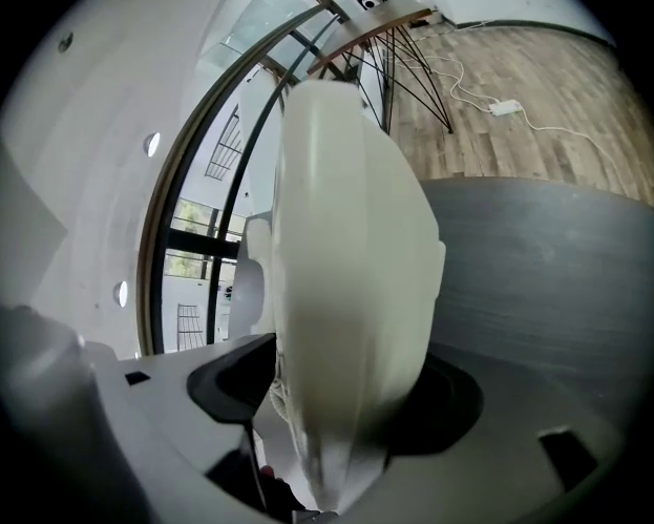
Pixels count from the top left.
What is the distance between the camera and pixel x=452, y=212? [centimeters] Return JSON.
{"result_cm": 11.3}

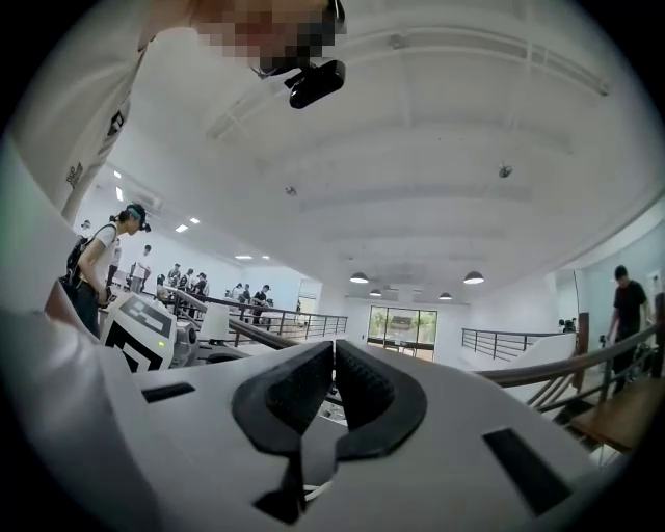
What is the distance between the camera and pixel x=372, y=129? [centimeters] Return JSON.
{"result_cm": 187.0}

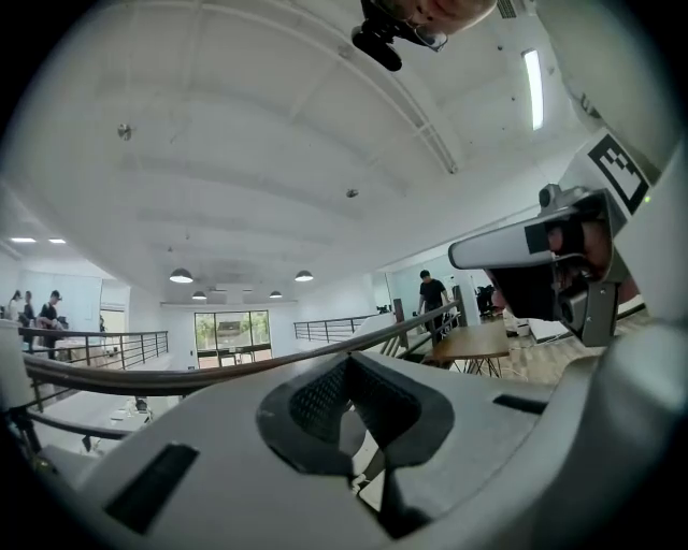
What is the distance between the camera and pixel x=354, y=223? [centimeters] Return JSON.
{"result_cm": 461.6}

